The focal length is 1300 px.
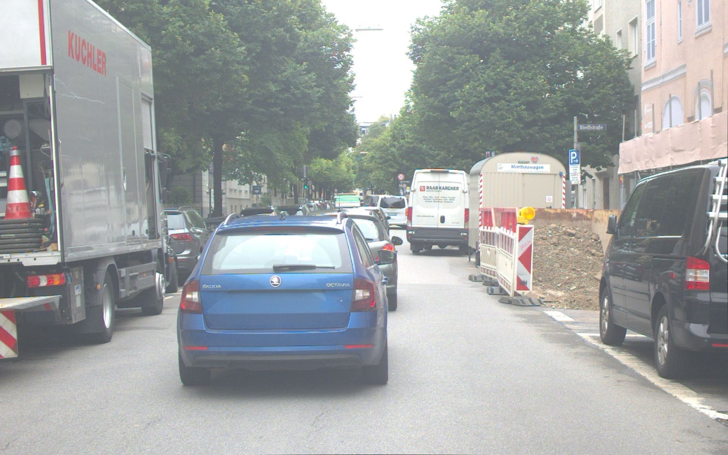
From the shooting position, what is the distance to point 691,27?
3415 centimetres

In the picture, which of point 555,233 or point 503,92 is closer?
point 555,233

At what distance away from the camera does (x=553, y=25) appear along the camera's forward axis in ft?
149

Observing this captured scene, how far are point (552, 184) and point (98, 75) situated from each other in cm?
2096

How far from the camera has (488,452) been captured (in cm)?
803

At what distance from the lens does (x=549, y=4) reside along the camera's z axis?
4578cm

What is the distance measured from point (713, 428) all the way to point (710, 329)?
1919mm

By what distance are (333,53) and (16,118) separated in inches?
1113

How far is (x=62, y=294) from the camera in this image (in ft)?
41.1

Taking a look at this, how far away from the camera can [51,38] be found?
1251 cm

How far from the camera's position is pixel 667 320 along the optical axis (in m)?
12.0

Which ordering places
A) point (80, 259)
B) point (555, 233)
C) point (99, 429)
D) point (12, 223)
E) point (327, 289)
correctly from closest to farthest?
point (99, 429), point (327, 289), point (80, 259), point (12, 223), point (555, 233)

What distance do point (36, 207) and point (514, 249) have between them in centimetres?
1138

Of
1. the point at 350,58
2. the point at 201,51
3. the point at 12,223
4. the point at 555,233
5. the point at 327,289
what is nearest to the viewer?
the point at 327,289

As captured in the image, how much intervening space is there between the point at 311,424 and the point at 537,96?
36.4m

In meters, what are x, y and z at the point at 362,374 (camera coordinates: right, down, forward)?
(0.01, 1.17, 10.08)

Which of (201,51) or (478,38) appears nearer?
(201,51)

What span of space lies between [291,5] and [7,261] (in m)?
19.4

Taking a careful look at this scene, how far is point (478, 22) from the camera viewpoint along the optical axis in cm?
4571

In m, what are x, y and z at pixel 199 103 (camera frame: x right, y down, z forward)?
(-4.57, -3.34, 36.52)

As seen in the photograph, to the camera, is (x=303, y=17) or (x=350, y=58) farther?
(x=350, y=58)

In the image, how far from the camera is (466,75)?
45850mm

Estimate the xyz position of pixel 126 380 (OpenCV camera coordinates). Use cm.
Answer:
(-211, 140, 1164)
